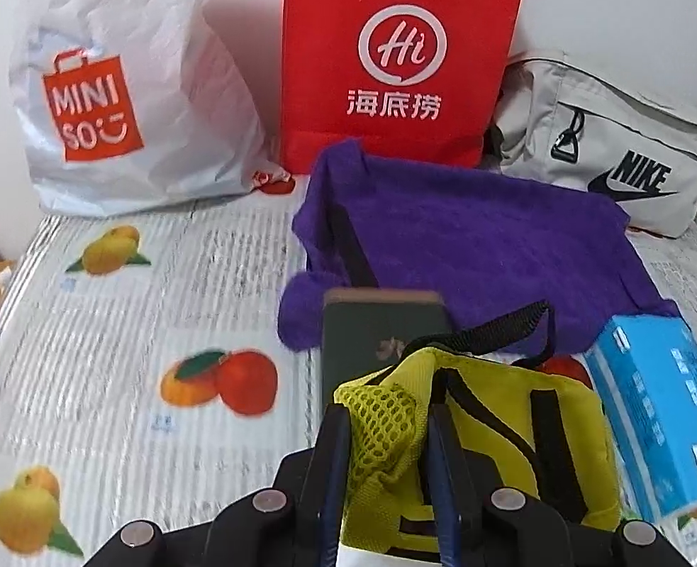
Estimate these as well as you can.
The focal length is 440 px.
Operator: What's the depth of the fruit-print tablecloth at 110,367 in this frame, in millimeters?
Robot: 283
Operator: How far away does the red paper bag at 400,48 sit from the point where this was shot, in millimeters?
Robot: 373
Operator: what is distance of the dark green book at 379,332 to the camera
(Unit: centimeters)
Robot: 24.9
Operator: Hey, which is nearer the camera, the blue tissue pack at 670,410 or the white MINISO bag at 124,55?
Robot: blue tissue pack
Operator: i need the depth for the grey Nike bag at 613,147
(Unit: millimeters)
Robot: 418
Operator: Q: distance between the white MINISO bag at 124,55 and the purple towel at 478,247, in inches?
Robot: 14.0
